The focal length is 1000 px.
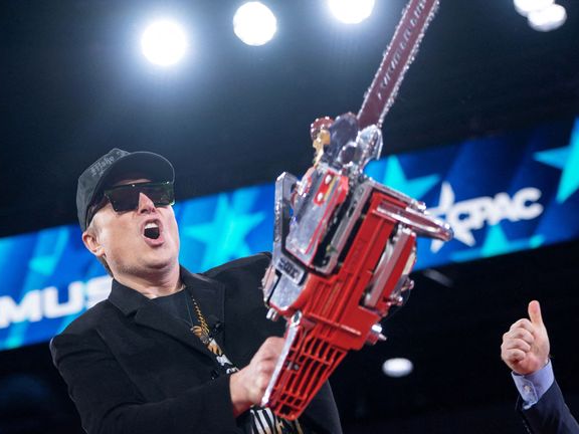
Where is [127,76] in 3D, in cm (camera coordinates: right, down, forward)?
(-91, -79, 563)

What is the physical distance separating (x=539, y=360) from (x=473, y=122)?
10.6 feet

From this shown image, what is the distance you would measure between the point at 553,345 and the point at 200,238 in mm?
2322

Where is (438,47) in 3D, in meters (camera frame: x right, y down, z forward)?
(0.82, -0.93, 5.48)

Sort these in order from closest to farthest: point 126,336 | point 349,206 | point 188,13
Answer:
point 349,206
point 126,336
point 188,13

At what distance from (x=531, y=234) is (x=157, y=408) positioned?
11.8 feet

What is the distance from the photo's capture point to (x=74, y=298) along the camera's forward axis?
600cm

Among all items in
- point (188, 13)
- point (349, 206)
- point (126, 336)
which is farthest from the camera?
point (188, 13)

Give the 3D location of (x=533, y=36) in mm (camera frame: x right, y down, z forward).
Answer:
(1325, -981, 5403)

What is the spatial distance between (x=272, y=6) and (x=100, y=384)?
3343 millimetres

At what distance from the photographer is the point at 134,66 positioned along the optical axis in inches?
219

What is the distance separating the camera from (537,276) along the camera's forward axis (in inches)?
218

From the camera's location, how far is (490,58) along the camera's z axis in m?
5.54

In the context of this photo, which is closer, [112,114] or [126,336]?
[126,336]

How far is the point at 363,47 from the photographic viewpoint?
214 inches

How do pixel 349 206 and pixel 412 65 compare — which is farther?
pixel 412 65

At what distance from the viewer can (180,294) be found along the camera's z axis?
100 inches

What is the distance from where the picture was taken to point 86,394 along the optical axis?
2.26 metres

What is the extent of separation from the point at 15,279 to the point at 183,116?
1468 mm

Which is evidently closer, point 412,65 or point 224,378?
point 224,378

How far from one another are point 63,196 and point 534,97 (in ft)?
9.70

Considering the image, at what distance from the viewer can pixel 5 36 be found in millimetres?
5421

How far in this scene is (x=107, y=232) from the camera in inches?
101
